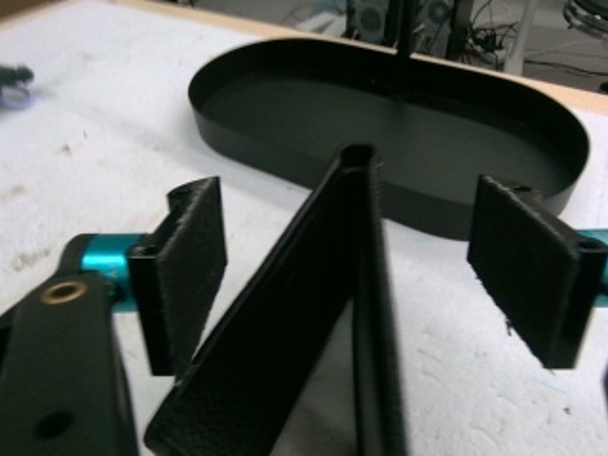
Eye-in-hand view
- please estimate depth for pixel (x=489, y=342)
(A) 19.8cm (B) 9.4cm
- A
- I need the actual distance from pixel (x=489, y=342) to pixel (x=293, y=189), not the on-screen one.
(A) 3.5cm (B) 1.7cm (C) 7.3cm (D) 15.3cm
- D
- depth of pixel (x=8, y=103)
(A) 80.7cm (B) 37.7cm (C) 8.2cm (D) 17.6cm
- B
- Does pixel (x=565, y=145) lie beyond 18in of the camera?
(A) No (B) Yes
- A
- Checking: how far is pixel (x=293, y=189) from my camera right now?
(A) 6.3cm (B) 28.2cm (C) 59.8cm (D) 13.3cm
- B
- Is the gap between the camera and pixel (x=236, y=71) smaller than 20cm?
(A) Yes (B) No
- B
